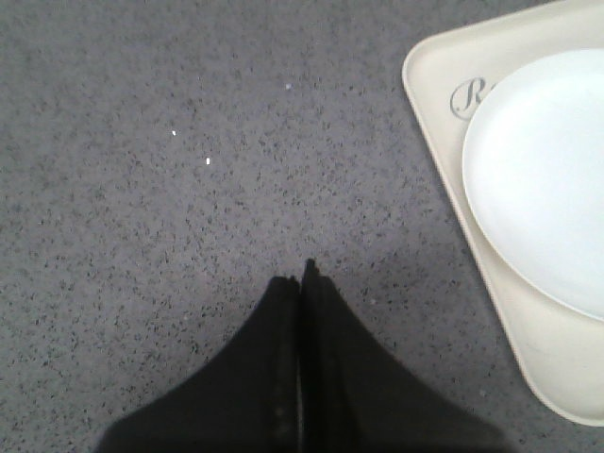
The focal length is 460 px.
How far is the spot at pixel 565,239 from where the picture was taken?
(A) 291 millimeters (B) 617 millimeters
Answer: A
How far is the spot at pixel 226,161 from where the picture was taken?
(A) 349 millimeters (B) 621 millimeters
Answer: A
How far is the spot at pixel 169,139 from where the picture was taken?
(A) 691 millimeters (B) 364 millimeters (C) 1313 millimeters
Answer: B
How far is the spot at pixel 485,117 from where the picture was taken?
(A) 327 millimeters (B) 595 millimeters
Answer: A
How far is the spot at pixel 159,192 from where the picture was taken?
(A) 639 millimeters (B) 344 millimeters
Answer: B
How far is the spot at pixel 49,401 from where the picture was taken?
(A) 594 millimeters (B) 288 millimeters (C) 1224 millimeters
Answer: B
